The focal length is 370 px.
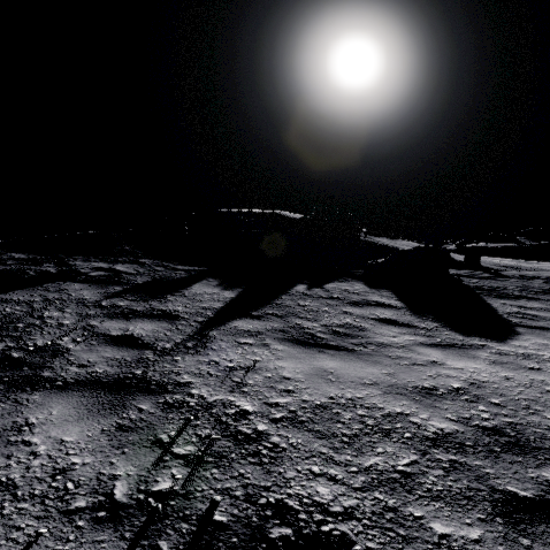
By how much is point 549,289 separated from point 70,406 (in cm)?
1175

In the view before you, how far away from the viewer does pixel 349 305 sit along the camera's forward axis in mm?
6971

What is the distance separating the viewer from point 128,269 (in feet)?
27.1

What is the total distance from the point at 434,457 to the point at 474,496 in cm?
36

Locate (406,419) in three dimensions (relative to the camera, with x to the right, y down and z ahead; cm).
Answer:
(106, 118, 300)

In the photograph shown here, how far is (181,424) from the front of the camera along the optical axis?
276 centimetres

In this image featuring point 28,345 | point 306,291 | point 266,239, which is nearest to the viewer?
point 28,345

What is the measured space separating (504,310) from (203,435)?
23.8ft

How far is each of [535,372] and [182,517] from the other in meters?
4.04

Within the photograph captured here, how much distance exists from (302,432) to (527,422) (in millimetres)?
1844

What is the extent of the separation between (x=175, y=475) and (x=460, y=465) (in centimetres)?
186

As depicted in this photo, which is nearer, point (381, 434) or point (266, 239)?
point (381, 434)

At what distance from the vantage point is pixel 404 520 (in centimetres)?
197

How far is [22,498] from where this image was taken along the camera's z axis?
1.90 meters

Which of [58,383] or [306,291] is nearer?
[58,383]

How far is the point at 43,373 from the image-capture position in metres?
3.43

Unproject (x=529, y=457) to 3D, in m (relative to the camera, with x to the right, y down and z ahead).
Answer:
(1.74, 1.27, 2.59)

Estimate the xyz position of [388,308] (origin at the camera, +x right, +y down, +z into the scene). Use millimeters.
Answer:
(2081, 662, 6982)

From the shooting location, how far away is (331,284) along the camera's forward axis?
8.85 meters

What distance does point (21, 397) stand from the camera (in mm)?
2953

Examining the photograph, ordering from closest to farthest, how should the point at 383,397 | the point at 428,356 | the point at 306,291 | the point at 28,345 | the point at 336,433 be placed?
the point at 336,433 → the point at 383,397 → the point at 28,345 → the point at 428,356 → the point at 306,291

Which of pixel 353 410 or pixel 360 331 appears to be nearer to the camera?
pixel 353 410

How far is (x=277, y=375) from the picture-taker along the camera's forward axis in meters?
3.70
